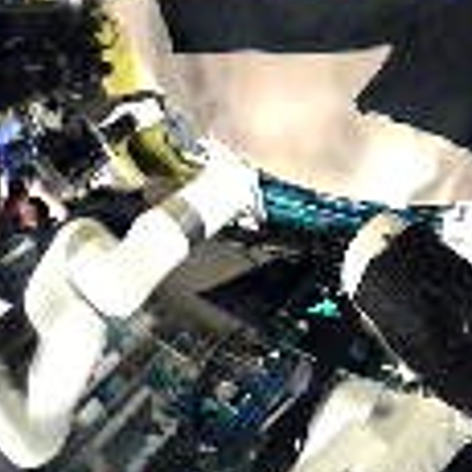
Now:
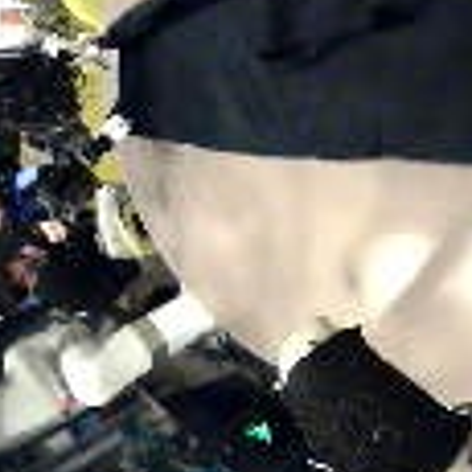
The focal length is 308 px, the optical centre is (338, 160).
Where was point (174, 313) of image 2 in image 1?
[209, 186]
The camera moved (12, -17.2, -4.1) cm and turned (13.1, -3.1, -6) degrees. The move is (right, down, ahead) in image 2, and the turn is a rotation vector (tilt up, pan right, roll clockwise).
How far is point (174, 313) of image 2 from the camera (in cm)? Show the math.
Match in image 1: (209, 186)
Lens distortion: too large to triangulate
Depth by eye ≈ 53.4 cm
